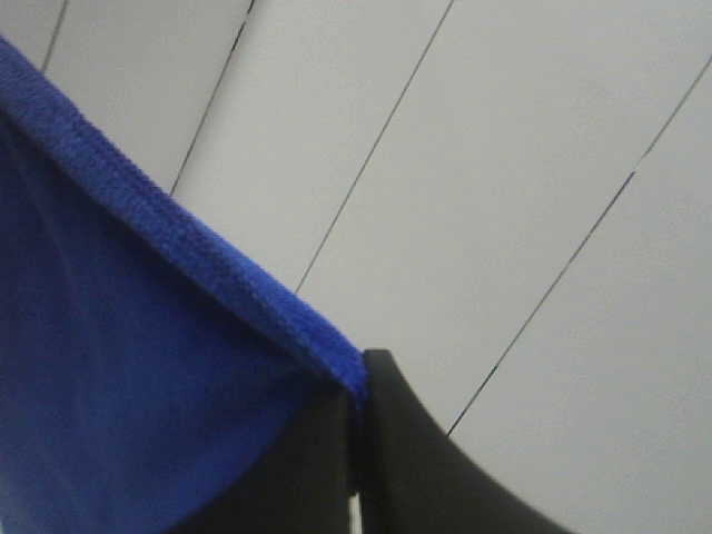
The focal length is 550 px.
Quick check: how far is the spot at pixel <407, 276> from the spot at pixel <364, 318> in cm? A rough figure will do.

It comes to 8 centimeters.

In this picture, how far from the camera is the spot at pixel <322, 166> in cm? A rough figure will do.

It's roughly 67 centimeters from the lens.

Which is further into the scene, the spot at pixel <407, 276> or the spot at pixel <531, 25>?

The spot at pixel <407, 276>, I'd say.

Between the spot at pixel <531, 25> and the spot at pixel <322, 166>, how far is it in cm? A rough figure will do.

Approximately 27 centimeters.

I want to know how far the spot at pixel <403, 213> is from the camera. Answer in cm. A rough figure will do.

Looks like 66 centimeters.

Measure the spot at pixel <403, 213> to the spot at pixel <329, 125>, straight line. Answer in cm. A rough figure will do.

Around 13 centimeters, point to point.

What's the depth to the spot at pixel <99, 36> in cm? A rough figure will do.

Approximately 68 centimeters.

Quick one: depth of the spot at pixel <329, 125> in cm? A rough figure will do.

About 65 centimeters from the camera.

